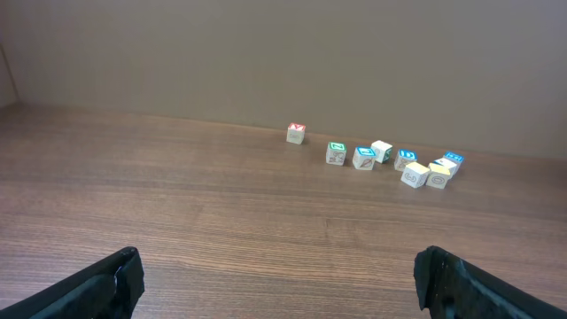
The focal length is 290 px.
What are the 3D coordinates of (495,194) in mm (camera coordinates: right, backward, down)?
(367, -495, 59)

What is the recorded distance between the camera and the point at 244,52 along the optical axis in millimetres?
556

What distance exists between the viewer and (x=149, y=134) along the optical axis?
53.8 cm

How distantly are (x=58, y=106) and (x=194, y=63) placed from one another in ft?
1.02

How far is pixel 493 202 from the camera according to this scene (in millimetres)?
471

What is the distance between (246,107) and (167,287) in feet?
1.36

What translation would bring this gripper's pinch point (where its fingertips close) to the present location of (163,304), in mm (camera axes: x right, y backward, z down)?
(-107, -159, 95)

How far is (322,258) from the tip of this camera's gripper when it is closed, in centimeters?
24.6

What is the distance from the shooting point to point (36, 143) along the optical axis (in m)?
0.46

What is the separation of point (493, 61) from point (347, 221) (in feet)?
1.50

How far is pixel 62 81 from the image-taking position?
58.8cm

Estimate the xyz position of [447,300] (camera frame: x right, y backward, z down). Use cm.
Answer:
(4.7, -8.1, 4.0)

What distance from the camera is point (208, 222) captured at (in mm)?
352

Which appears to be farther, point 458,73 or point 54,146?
point 458,73

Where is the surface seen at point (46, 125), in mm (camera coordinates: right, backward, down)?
(-438, -523, -64)

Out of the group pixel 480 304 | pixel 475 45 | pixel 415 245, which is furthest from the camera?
pixel 475 45

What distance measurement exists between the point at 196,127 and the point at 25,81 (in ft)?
1.20

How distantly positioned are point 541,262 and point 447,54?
0.39m

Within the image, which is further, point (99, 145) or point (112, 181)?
point (99, 145)

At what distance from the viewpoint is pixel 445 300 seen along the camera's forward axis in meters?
0.08

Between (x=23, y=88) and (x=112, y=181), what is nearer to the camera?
(x=112, y=181)

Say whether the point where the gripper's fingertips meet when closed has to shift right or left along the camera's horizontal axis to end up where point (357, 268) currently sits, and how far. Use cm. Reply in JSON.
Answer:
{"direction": "right", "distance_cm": 8.1}

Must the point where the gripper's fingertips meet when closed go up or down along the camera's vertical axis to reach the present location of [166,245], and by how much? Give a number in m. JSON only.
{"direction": "down", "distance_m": 0.060}

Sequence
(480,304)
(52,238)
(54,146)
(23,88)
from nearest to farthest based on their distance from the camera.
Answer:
(480,304) < (52,238) < (54,146) < (23,88)

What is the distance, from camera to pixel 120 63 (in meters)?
0.57

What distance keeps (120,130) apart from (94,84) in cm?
14.1

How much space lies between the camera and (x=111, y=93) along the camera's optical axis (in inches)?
23.58
